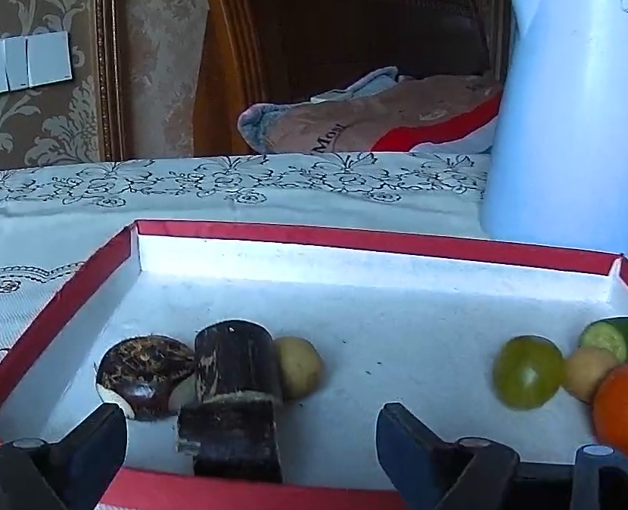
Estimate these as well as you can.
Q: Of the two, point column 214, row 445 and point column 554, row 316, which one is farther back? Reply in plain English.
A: Between point column 214, row 445 and point column 554, row 316, the object deeper in the scene is point column 554, row 316.
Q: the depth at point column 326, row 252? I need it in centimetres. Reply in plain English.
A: In camera coordinates, point column 326, row 252 has a depth of 33.8 centimeters.
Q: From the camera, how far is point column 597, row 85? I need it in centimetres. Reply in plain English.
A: From the lens, point column 597, row 85 is about 35.7 centimeters away.
